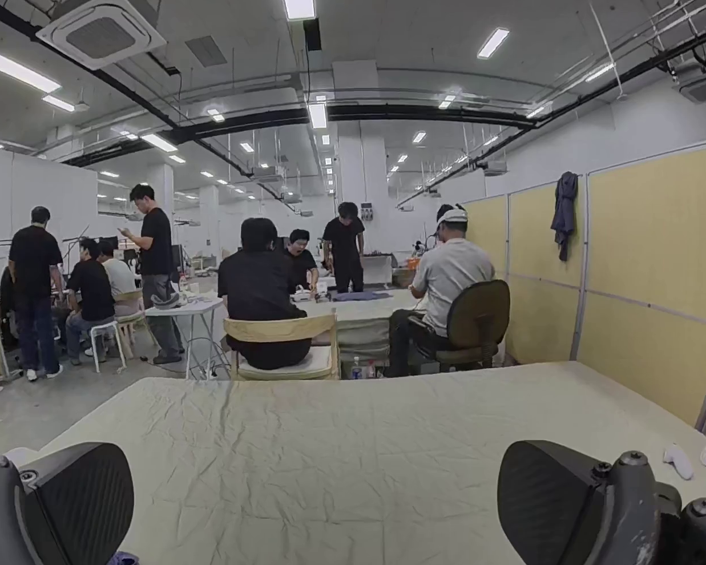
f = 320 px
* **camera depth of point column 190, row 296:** 1.941 metres.
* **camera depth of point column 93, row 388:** 1.963 metres.
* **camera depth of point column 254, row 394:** 1.118 metres.
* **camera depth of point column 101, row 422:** 0.802 metres.
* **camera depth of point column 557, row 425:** 0.792 metres.
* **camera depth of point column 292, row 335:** 1.351 metres.
